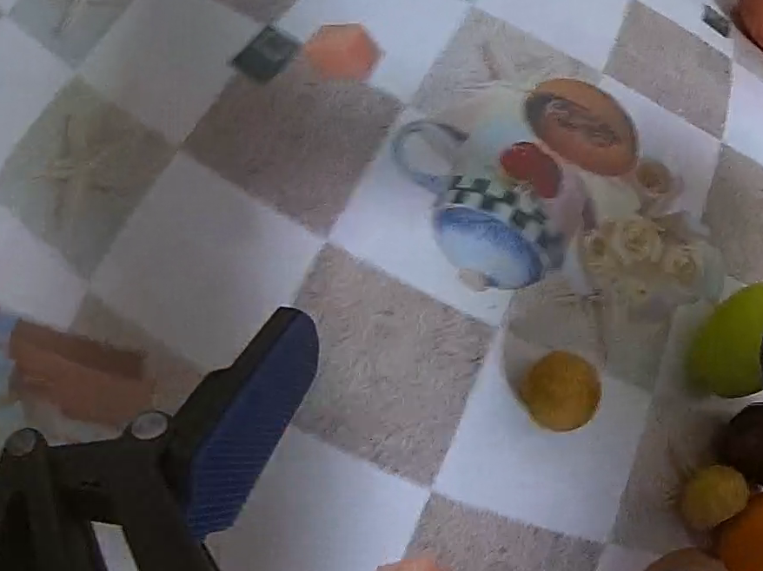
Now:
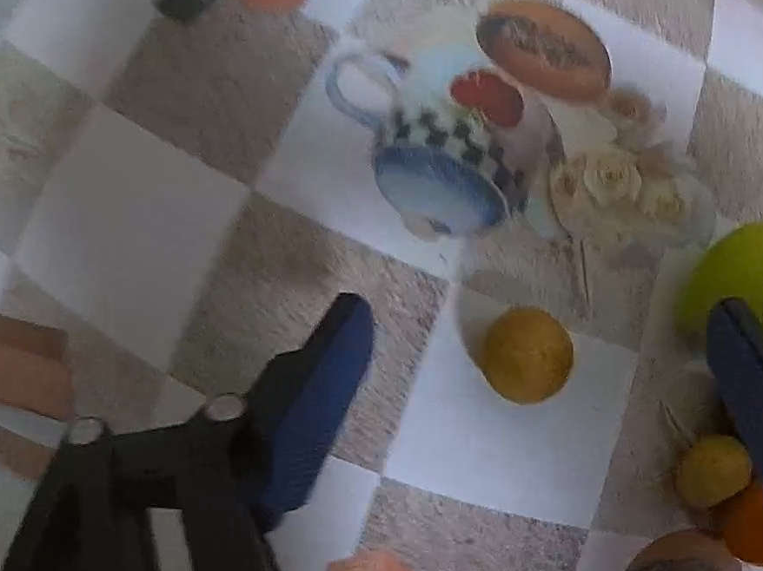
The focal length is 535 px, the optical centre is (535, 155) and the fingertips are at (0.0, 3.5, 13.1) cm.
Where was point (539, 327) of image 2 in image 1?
[572, 368]
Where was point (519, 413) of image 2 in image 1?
[553, 440]
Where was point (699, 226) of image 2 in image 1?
[710, 285]
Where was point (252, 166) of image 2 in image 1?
[325, 219]
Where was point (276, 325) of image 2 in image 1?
[345, 360]
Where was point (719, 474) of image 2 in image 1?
[721, 498]
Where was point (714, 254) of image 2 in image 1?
[722, 310]
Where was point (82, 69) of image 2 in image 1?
[160, 115]
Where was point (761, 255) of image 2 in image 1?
out of view
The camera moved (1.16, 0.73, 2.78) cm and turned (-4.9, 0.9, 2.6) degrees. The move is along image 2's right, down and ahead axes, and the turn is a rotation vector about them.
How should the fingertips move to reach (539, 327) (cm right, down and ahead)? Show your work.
Match in image 1: (572, 368)
Lens distortion: too large to triangulate
Estimated depth ≈ 13.7 cm
Right of the camera ≈ 0.1 cm
Down from the camera ≈ 4.6 cm
From the fingertips = (right, down, depth) − fingertips = (0.1, 4.6, 13.7) − (0.0, 3.5, 13.1) = (0.1, 1.1, 0.6) cm
If I closed now, would that point be between the fingertips? maybe
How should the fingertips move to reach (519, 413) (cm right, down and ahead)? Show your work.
Match in image 1: (553, 440)
Lens distortion: too large to triangulate
Estimated depth ≈ 14.5 cm
Right of the camera ≈ -0.5 cm
Down from the camera ≈ 7.6 cm
From the fingertips = (right, down, depth) − fingertips = (-0.5, 7.6, 14.5) − (0.0, 3.5, 13.1) = (-0.5, 4.1, 1.4) cm
If I closed now, would that point be between the fingertips? no
